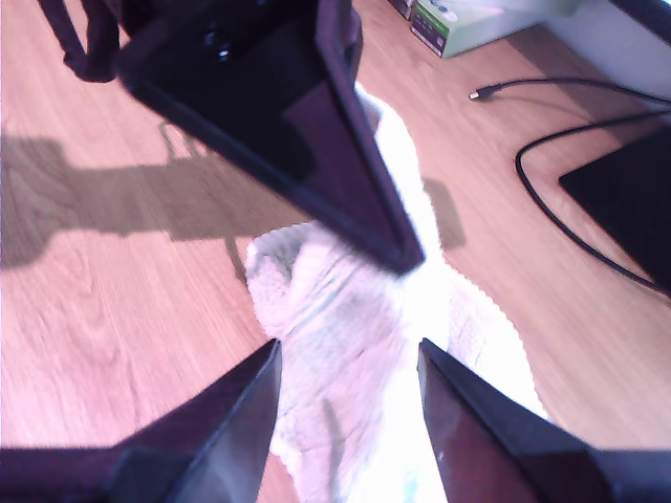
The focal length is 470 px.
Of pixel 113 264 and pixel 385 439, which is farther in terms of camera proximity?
pixel 113 264

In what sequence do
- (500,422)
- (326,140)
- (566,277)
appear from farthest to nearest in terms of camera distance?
(566,277) → (326,140) → (500,422)

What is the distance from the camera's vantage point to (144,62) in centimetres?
10.2

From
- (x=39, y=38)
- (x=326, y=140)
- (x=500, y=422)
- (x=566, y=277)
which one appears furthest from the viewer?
(x=39, y=38)

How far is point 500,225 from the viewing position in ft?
1.127

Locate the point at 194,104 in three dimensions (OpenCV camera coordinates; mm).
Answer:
(-38, -38, 121)

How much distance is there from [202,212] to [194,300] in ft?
0.216

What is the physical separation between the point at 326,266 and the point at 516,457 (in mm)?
76

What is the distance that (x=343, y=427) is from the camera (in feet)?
0.452

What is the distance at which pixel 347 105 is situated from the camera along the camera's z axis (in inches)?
4.64

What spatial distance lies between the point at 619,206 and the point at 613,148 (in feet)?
0.248

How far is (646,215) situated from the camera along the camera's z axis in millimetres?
354

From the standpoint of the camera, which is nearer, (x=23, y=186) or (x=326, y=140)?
(x=326, y=140)

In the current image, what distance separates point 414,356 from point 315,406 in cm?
3.4

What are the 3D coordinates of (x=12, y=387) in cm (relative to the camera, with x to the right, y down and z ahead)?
(-17.0, 6.8, 24.4)

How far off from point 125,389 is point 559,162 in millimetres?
351

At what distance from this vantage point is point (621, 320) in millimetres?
313

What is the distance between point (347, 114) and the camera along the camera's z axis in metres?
0.119

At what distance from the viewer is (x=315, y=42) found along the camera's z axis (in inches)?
4.79

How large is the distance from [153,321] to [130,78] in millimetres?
197

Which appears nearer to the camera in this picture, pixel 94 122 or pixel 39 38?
pixel 94 122

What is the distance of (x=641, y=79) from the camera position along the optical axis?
1.439 feet

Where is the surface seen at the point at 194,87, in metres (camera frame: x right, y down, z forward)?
(-0.037, -0.042, 0.120)
